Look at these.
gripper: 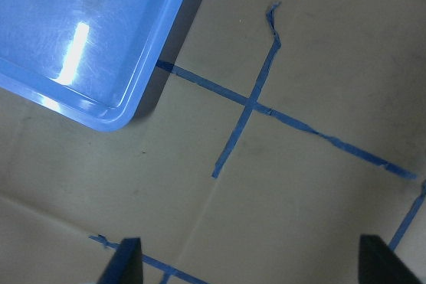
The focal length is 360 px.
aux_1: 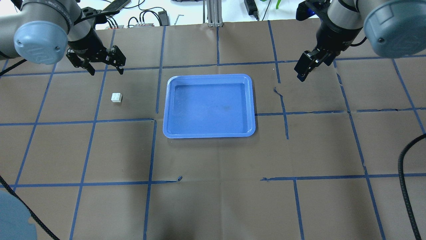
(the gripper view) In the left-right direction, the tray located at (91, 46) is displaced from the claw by 164 mm to the left.
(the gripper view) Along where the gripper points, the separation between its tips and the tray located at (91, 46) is 264 mm.
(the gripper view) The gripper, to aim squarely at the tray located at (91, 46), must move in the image up.
